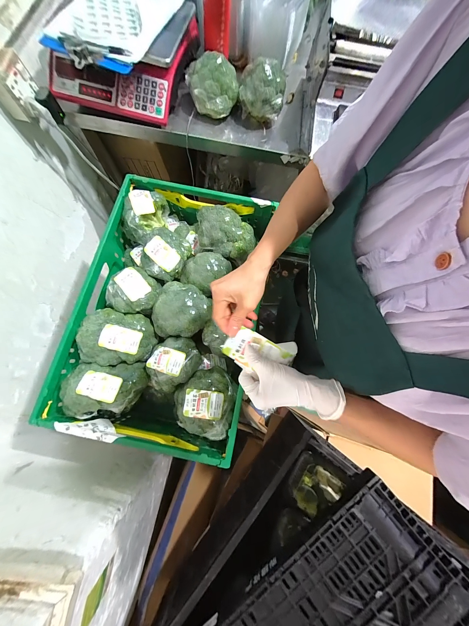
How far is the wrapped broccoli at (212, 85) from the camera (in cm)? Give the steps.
Edge pixels: (212, 51), (212, 119)
Physical size ≈ 16.9 cm
Apparent size = 119 - 51 = 68 px
Focal length ≈ 220 px
Distance = focal length × physical size / apparent size = 220 × 16.9 / 68 = 54.7 cm
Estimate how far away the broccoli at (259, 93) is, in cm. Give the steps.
Edge pixels: (262, 57), (262, 122)
Physical size ≈ 16.8 cm
Apparent size = 122 - 57 = 65 px
Distance = focal length × physical size / apparent size = 220 × 16.8 / 65 = 56.9 cm
